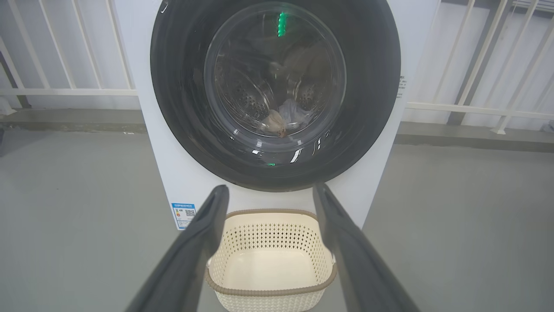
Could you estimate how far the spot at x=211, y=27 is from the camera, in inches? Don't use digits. Fifteen inches
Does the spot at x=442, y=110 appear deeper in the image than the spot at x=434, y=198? Yes
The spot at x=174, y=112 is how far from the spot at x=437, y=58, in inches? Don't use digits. Fifty-eight inches
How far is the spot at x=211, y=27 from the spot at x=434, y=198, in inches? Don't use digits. Thirty-nine inches
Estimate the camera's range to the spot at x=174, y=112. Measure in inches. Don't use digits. Seventeen inches
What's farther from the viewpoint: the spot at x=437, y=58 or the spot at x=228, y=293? The spot at x=437, y=58
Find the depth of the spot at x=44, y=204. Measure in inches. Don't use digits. Twenty-eight inches
